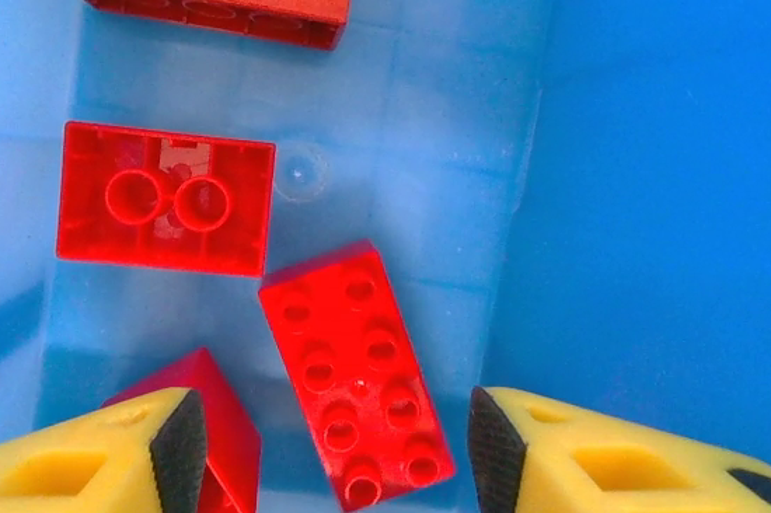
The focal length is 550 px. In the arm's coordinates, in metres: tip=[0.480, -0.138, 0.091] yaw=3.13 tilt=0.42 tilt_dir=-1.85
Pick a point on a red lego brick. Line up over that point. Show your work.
Red lego brick: at (154, 199)
Going straight down, the gripper lands at: (315, 343)
Offset right in the image ≈ -0.037 m
Offset up in the image ≈ 0.036 m
Image right, in the arm's axes = (cos(yaw), sin(yaw)) = (cos(3.13), sin(3.13)) = (-1.000, 0.012)
Image up, in the arm's axes = (-sin(yaw), cos(yaw)) = (-0.012, -1.000)
Move = offset right × image right + offset up × image up = -0.037 × (-1.000, 0.012) + 0.036 × (-0.012, -1.000) = (0.037, -0.036) m
Target = tip + move = (0.480, -0.138) + (0.037, -0.036) = (0.517, -0.174) m
Distance to move = √(0.037² + (-0.036)²) = 0.052 m
Lined up before moving (within 0.02 m)? 0.052 ≥ 0.02, so no
